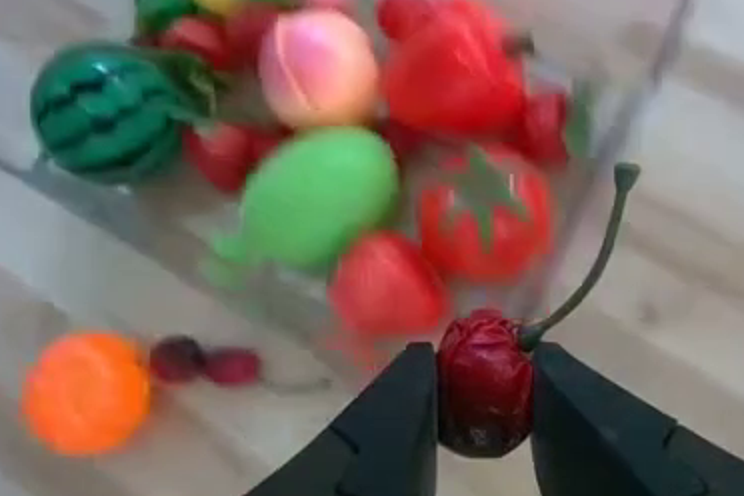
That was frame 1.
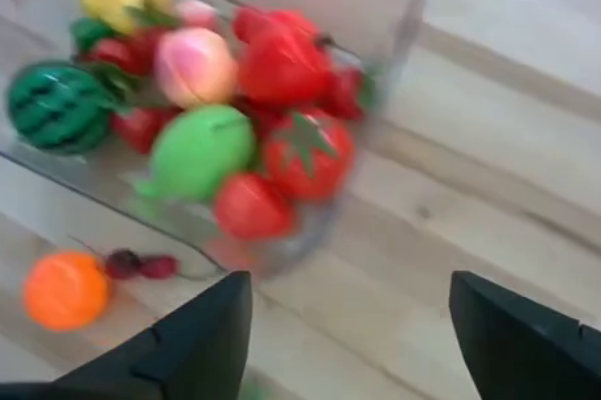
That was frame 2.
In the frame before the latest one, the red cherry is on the left.
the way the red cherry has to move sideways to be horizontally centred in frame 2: right.
